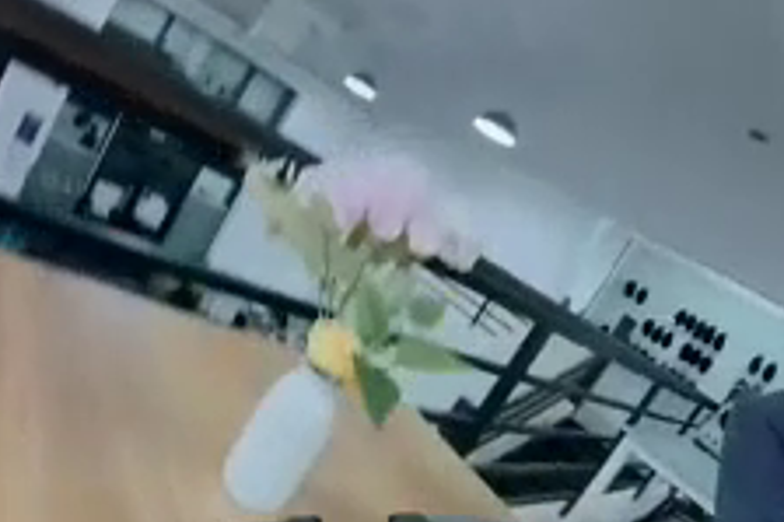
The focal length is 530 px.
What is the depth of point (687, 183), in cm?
469.1
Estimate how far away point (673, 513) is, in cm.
320.9
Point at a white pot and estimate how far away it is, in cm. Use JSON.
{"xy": [288, 429], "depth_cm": 39.4}
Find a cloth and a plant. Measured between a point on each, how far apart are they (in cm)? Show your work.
Cloth: pixel (778, 439), depth: about 21.1 cm
Plant: pixel (358, 222), depth: about 37.8 cm
Gap in the image plane: about 23.4 cm
Depth gap = 37.8 - 21.1 = 16.7 cm
Total distance = sqrt(gap in the image plane^2 + depth gap^2) = sqrt(23.4^2 + 16.7^2) = 28.7 cm
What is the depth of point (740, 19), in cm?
296.2
